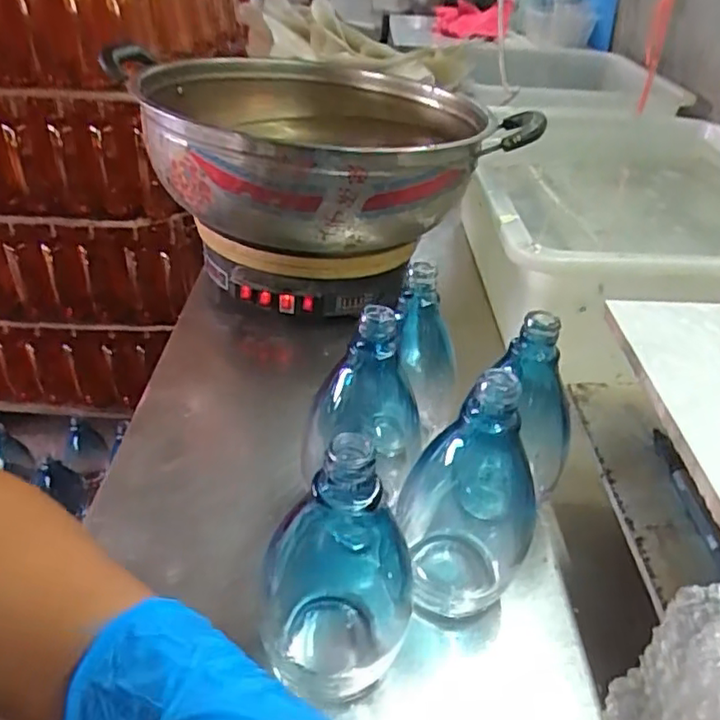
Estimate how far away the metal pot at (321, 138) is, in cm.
66.5
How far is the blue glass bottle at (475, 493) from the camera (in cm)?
35.6
